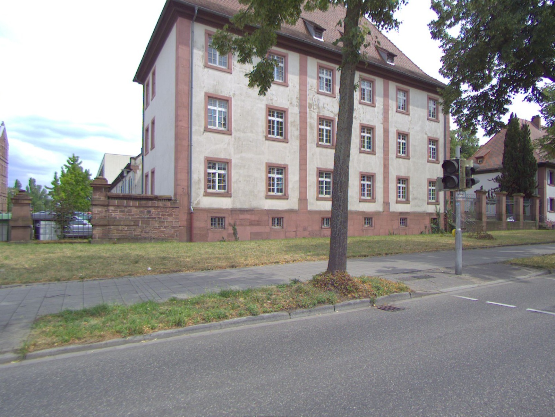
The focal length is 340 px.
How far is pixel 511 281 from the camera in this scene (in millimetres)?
8225

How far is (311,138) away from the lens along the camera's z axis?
21961mm

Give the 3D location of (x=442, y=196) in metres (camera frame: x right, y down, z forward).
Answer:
(13.96, -0.96, 29.10)

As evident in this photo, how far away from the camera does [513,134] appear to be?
122 ft

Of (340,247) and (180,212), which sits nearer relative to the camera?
(340,247)

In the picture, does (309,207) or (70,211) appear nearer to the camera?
(70,211)

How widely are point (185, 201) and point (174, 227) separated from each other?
1422 mm

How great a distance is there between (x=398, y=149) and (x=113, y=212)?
20578mm

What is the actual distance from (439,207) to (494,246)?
13.8m

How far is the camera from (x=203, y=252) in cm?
1088

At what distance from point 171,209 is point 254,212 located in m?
4.80

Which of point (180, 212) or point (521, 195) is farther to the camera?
point (521, 195)

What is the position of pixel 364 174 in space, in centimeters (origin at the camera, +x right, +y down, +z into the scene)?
(619, -229, 2455)

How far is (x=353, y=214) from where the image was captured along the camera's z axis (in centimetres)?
2370

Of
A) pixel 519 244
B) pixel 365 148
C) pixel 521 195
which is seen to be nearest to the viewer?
pixel 519 244

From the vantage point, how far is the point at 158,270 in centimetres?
842

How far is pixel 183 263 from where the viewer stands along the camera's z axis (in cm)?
913

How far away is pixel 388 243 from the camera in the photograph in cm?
1492

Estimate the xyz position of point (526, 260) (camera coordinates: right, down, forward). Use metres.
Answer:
(7.76, 1.55, 10.73)

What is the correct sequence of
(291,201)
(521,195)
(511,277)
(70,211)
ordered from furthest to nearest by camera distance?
(521,195) > (291,201) > (70,211) > (511,277)

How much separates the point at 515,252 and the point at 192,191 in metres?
14.6

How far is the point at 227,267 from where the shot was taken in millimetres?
8785

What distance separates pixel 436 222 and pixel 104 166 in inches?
2452
